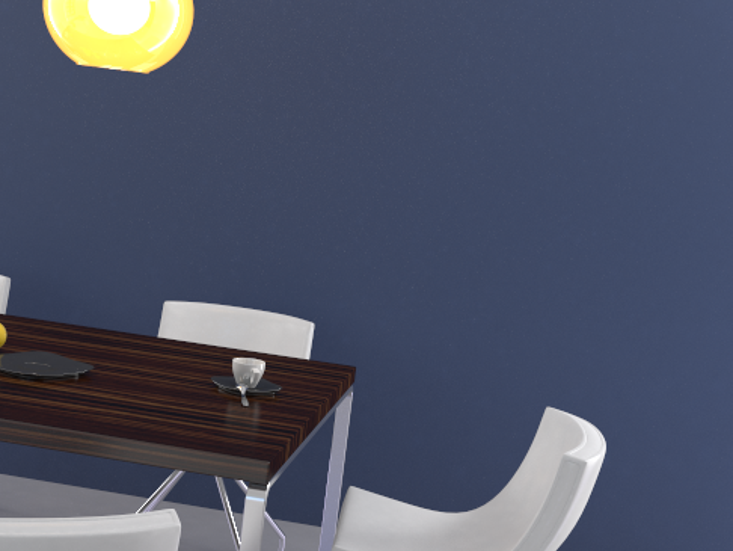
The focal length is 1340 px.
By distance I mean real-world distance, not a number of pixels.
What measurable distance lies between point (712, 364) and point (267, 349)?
1525mm

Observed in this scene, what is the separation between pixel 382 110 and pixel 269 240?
2.02 ft

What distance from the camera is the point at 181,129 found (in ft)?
15.7

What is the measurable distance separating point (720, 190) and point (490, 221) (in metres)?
0.78

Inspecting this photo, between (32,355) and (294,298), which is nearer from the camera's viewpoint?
(32,355)

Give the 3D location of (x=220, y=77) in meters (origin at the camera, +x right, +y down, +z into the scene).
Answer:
(-0.52, -0.70, 4.74)

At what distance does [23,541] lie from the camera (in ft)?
6.75

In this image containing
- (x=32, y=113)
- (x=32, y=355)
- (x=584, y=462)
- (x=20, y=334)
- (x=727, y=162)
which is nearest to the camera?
(x=584, y=462)

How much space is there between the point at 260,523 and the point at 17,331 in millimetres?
1293

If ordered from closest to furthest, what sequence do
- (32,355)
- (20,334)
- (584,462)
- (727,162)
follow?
(584,462), (32,355), (20,334), (727,162)

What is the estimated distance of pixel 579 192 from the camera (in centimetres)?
460

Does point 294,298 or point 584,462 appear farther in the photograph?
point 294,298

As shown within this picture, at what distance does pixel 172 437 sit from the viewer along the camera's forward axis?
9.15ft

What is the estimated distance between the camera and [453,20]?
4.61 meters

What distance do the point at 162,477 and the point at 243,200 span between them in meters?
1.06

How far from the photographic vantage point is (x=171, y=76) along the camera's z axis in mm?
4771

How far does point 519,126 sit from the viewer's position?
4.61 m

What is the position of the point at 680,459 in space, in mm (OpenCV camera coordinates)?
(1086, 634, 4645)

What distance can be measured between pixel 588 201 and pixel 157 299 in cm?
158

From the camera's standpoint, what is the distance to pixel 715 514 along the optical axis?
15.2ft

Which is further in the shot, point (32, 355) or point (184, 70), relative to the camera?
point (184, 70)

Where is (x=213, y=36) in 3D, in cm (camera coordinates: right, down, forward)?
(-55, -85, 473)

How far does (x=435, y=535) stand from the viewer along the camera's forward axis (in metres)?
3.41
